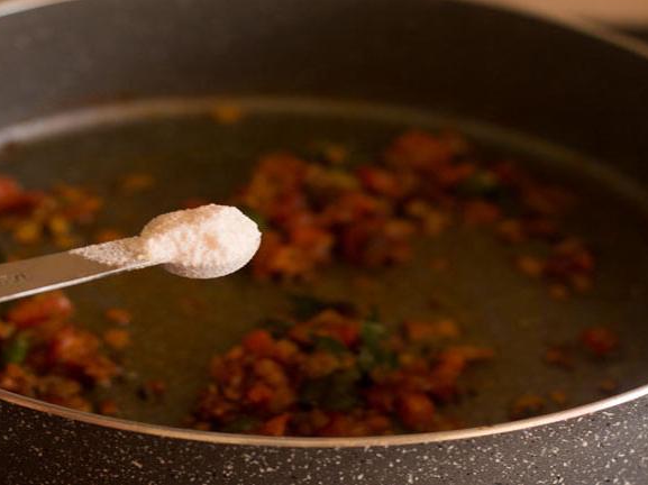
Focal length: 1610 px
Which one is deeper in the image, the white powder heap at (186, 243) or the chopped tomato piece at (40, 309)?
chopped tomato piece

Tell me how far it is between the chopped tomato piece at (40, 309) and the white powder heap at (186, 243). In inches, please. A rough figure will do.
3

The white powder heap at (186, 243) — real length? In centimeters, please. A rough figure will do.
4

